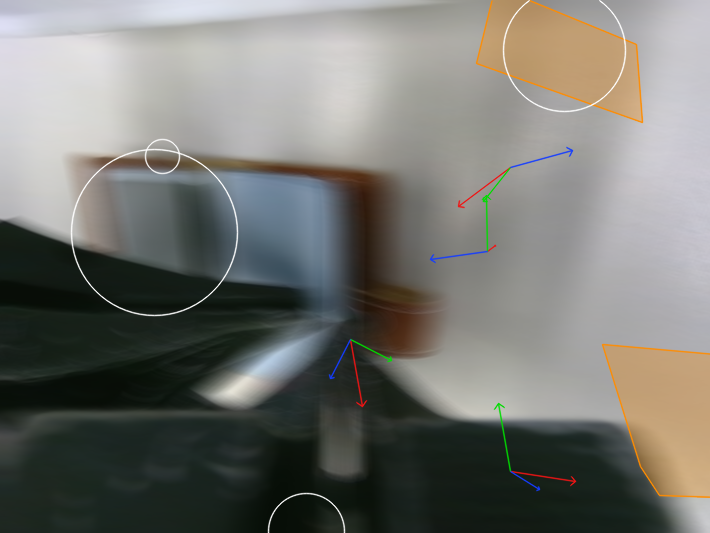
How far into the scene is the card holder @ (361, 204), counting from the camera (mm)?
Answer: The z-distance from the camera to the card holder @ (361, 204) is 158 mm.
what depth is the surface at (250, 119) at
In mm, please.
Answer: The z-distance from the camera to the surface at (250, 119) is 176 mm.
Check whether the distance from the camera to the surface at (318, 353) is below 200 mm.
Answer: Yes
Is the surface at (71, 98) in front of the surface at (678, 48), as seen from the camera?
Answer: No
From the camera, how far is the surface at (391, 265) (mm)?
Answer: Along the camera's viewing axis, the surface at (391, 265) is 160 mm out.
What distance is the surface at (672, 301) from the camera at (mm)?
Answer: In this image, the depth of the surface at (672, 301) is roughly 116 mm.
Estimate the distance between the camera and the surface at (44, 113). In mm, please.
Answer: Looking through the camera, the surface at (44, 113) is about 260 mm away.
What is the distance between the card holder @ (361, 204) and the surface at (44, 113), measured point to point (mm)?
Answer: The actual distance between the card holder @ (361, 204) and the surface at (44, 113) is close to 227 mm.
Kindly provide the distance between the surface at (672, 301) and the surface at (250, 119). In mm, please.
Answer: In the real scene, the surface at (672, 301) and the surface at (250, 119) are separated by 158 mm, point to point.
